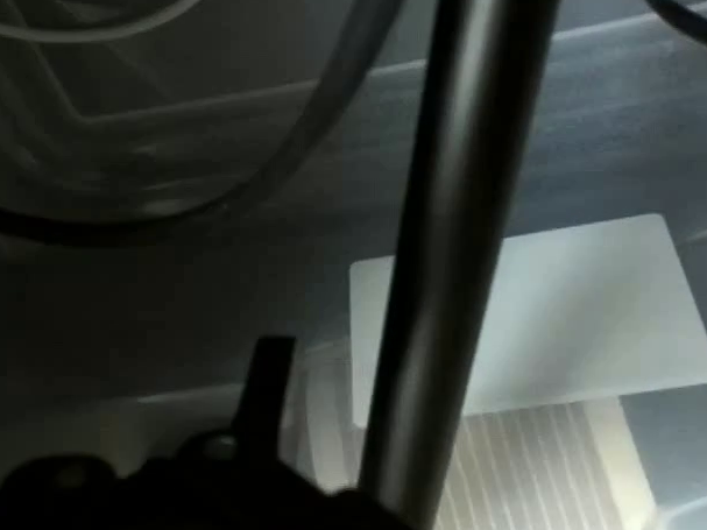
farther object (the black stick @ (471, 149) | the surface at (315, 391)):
surface at (315, 391)
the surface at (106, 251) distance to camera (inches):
11.1
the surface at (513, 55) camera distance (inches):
4.8
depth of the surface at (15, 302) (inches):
10.9
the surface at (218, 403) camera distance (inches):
9.6
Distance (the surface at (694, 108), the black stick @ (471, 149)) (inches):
6.0
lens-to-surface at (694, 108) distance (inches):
9.9
